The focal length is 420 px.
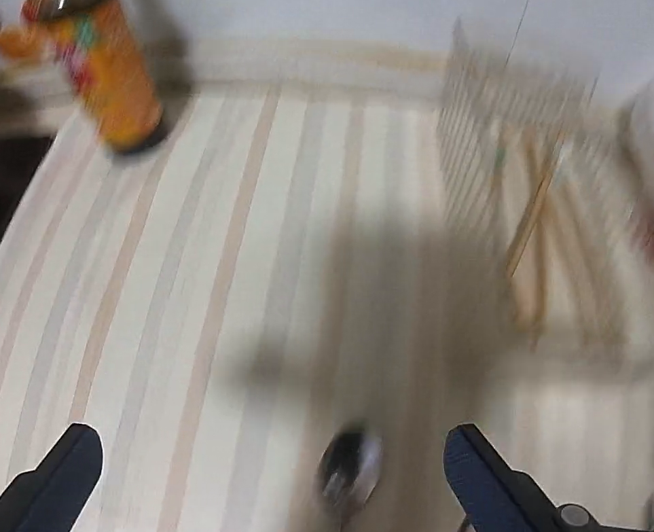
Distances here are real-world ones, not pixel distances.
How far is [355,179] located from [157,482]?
0.257m

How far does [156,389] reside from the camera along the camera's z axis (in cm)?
23.7

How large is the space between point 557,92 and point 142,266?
0.393 m

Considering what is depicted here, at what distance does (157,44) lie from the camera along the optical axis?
13.59 inches

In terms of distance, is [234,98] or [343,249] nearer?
[343,249]

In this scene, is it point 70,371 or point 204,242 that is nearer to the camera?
point 70,371

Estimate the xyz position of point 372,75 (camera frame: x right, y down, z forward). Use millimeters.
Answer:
(45, -174, 353)

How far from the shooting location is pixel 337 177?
0.322 meters

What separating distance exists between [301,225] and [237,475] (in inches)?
6.89

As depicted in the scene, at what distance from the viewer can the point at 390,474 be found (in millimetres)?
221

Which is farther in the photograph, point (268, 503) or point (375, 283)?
point (375, 283)

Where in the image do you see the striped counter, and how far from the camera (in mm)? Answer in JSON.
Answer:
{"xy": [200, 252], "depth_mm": 285}

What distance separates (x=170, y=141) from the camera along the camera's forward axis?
33.7 cm

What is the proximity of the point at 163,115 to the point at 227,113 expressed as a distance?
0.060 meters

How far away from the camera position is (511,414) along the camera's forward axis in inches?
9.49

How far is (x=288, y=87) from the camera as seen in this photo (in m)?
0.373

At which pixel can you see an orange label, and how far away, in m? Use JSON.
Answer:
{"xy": [118, 68], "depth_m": 0.253}

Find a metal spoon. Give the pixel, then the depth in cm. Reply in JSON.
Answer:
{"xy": [346, 497], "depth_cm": 21.4}

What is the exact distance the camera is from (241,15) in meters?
0.321

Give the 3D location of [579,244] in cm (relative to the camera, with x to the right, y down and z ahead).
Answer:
(21.5, -2.2, 30.7)
